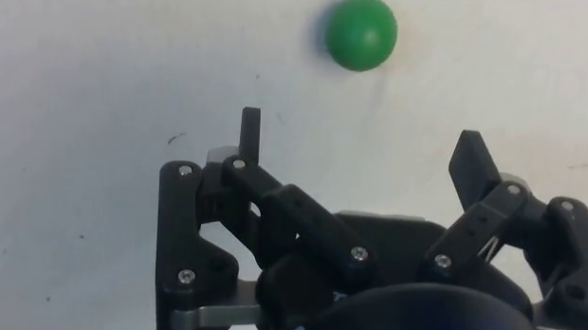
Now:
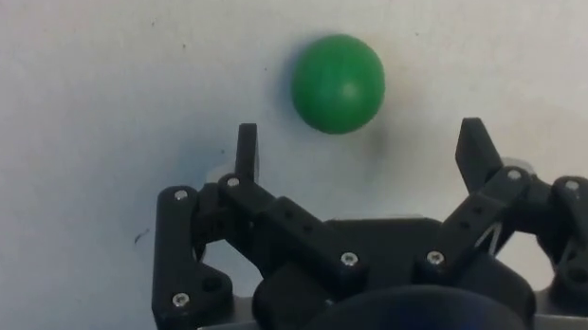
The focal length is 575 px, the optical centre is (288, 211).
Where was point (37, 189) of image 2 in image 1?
[100, 82]
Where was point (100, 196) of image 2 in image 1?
[149, 98]
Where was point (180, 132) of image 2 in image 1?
[228, 54]
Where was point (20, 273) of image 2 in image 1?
[64, 155]
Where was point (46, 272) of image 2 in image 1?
[87, 158]
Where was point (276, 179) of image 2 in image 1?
[294, 109]
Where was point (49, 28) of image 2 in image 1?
out of view
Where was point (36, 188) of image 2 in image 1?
[99, 81]
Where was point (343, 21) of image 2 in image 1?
out of view
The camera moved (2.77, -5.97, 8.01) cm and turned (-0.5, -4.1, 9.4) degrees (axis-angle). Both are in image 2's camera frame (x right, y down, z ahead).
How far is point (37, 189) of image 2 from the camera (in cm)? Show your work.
In image 1: (100, 82)
Lens distortion: small
Corrected for the turn = (100, 82) rotated by (0.5, 4.1, -9.4) degrees = (126, 108)
Disparity in x = 126 − 37 = 89 px
Pixels from centre = 126 − 288 = -162 px
Depth = (focal length × move right − pixels from centre × move ahead) ÷ disparity = (575 × 2.77 − (-162) × 8.01) ÷ 89 = (1592.75 − (-1297.62)) ÷ 89 = 2890.37 ÷ 89 = 32.5 cm
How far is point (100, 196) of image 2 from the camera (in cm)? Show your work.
In image 1: (149, 98)
Lens distortion: small
Corrected for the turn = (149, 98) rotated by (0.5, 4.1, -9.4) degrees = (175, 115)
Disparity in y = 115 − 196 = -81 px
Pixels from centre = 115 − 211 = -96 px
Depth = (focal length × move down − pixels from centre × move ahead) ÷ disparity = (575 × (-5.97) − (-96) × 8.01) ÷ (-81) = (-3432.75 − (-768.96)) ÷ (-81) = -2663.79 ÷ (-81) = 32.9 cm
